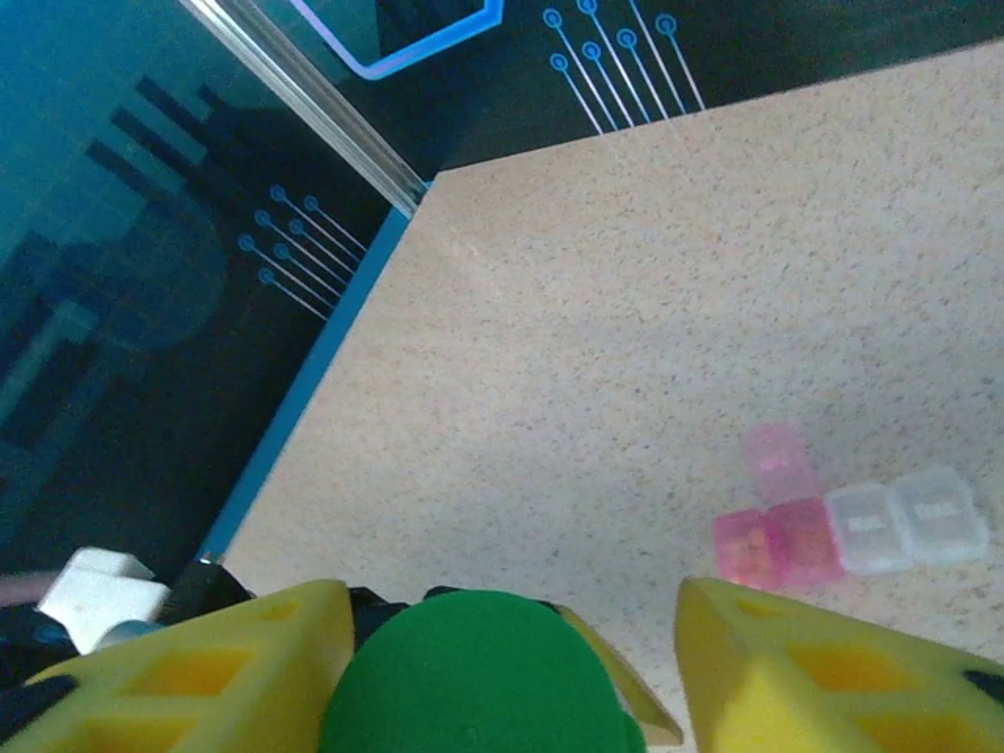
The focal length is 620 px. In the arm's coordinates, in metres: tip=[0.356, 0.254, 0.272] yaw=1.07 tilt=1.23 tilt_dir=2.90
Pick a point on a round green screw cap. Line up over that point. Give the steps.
Round green screw cap: pixel (472, 683)
Where the gripper would land: (513, 610)
Offset right in the picture: about 0.003 m
Offset up in the picture: about -0.013 m
Picture right, in the arm's axes = (cos(yaw), sin(yaw)) = (cos(1.07), sin(1.07)) = (0.480, 0.877)
Picture up, in the arm's axes = (-sin(yaw), cos(yaw)) = (-0.877, 0.480)
Move = offset right * picture right + offset up * picture up = 0.003 * (0.480, 0.877) + (-0.013) * (-0.877, 0.480) = (0.013, -0.004) m
Goal = tip + move = (0.356, 0.254) + (0.013, -0.004) = (0.369, 0.250) m
Length of the move = sqrt(0.013^2 + (-0.004)^2) = 0.014 m
Lined up before the move (within 0.02 m)? 0.014 < 0.02, so yes
